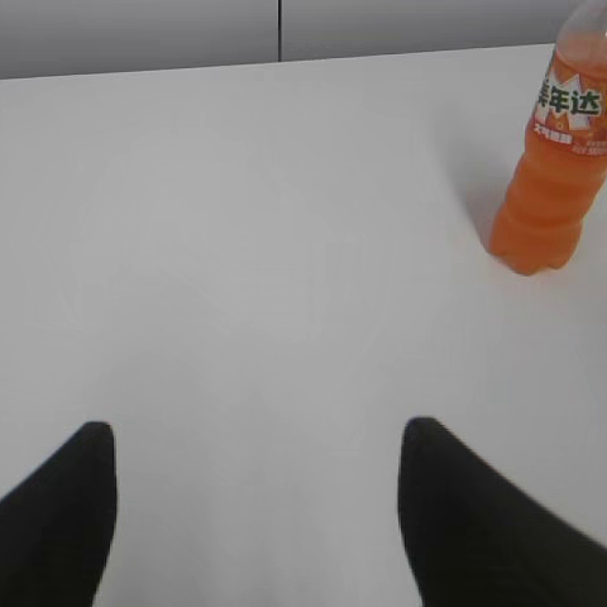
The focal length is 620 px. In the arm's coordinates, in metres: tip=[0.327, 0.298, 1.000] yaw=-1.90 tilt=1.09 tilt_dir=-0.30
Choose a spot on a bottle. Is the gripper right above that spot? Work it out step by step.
Bottle: at (593, 91)
Where the gripper would land: below the picture
Gap right in the picture ≈ 0.196 m
Gap up in the picture ≈ 0.279 m
Picture right, in the arm's axes = (cos(yaw), sin(yaw)) = (cos(-1.90), sin(-1.90)) = (-0.323, -0.946)
Picture up, in the arm's axes = (-sin(yaw), cos(yaw)) = (0.946, -0.323)
Move = gap right · picture right + gap up · picture up = 0.196 · (-0.323, -0.946) + 0.279 · (0.946, -0.323) = (0.201, -0.276) m
Goal = tip + move = (0.327, 0.298) + (0.201, -0.276) = (0.528, 0.022) m
Distance to move = √(0.201² + (-0.276)²) = 0.341 m
Lined up (within 0.02 m)? 0.341 ≥ 0.02, so no
